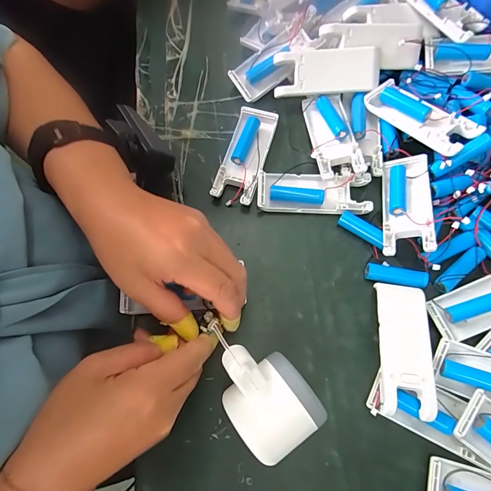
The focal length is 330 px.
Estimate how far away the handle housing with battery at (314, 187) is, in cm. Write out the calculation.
Edge pixels: (257, 198), (373, 202)
Physical size ≈ 11.0 cm
Size in the image = √((373 − 257)² + (202 − 198)²) = 116 px
Distance from the camera = focal length × physical size / size in the image = 330 × 11.0 / 116 = 31.3 cm
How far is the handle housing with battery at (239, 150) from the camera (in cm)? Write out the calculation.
Edge pixels: (272, 112), (241, 204)
Physical size ≈ 9.6 cm
Size in the image = √((272 − 241)² + (204 − 112)²) = 97 px
Distance from the camera = focal length × physical size / size in the image = 330 × 9.6 / 97 = 32.7 cm
